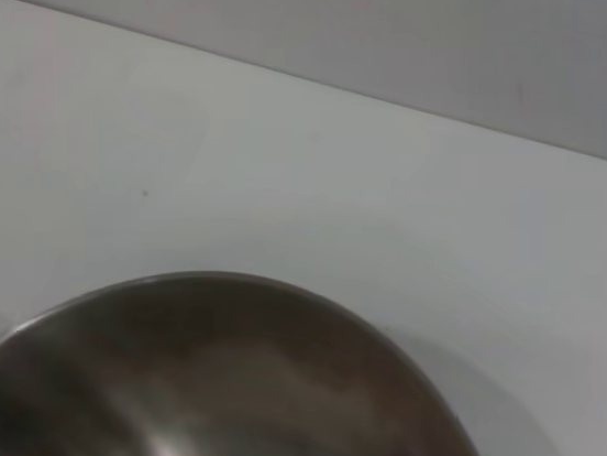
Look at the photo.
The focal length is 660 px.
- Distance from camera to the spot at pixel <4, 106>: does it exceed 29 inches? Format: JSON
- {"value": false}
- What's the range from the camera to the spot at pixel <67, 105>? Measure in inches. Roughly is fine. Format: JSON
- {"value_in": 17}
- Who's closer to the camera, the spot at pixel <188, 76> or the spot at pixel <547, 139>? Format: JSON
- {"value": "spot at pixel <547, 139>"}
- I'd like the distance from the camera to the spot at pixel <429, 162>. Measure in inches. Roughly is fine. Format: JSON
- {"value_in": 14}
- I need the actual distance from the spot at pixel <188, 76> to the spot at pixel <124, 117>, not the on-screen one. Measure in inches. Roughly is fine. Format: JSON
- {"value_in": 2}
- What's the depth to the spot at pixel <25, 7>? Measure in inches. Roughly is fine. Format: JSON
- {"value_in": 20}
